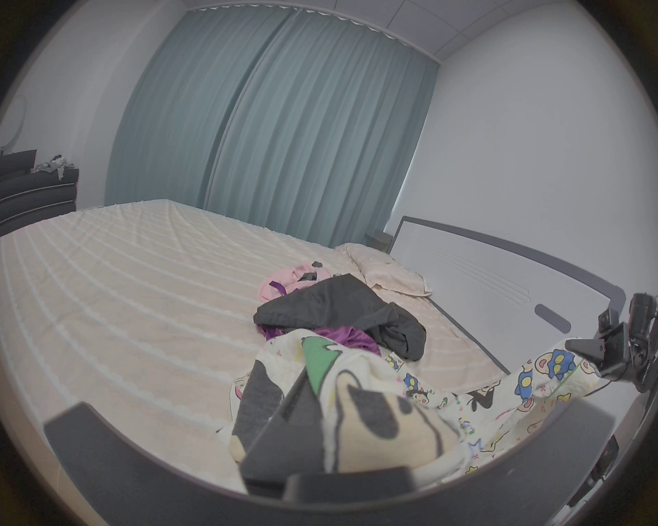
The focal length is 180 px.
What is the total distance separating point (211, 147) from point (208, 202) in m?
0.506

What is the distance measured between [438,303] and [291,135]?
166.7 cm

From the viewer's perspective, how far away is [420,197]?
128.9cm

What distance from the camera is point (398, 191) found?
64.72 inches

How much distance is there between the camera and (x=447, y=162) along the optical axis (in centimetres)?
103.0

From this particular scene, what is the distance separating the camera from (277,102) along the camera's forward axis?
1.199 meters

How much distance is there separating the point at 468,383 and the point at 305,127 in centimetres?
190.1

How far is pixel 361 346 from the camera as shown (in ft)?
1.136

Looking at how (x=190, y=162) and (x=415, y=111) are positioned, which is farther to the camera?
(x=415, y=111)

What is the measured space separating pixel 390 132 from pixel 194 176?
1.899 m

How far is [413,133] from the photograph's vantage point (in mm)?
1434

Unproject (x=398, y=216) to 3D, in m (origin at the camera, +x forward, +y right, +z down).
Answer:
(1.555, 0.645, -0.429)

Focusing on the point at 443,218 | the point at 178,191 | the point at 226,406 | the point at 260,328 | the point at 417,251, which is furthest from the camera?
the point at 178,191

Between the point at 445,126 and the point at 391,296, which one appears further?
the point at 445,126

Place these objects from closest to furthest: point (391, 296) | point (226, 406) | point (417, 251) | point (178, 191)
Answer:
point (226, 406)
point (391, 296)
point (417, 251)
point (178, 191)

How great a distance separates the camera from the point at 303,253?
3.249 feet

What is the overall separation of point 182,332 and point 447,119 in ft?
6.592

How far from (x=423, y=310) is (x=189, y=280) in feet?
3.097

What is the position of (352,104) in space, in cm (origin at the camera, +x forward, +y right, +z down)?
(127.3, 22.0, -144.6)

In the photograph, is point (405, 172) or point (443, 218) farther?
point (405, 172)

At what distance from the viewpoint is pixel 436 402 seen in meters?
0.254

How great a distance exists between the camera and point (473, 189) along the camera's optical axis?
2.567 ft

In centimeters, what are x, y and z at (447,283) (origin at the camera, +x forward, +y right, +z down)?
(82.3, 62.2, 10.6)
